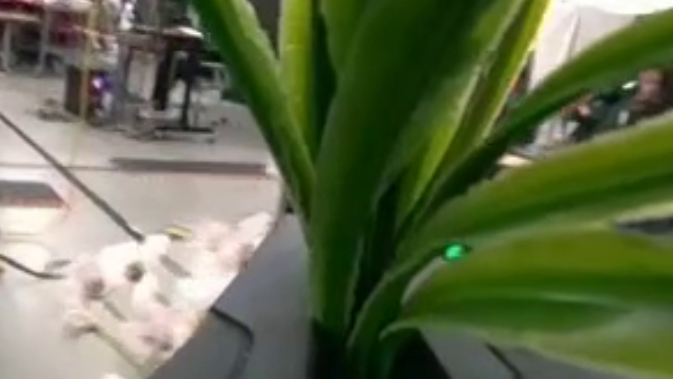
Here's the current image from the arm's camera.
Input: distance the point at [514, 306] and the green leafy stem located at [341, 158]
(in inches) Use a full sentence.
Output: The segment joining the point at [514, 306] and the green leafy stem located at [341, 158] has a length of 0.9 inches.
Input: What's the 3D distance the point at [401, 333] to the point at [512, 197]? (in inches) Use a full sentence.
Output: The distance of the point at [401, 333] from the point at [512, 197] is about 0.7 inches.
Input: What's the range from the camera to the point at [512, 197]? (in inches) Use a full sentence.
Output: The point at [512, 197] sits 3.0 inches from the camera.
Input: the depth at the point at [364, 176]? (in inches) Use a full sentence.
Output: Relative to the camera, the point at [364, 176] sits at a depth of 3.1 inches.
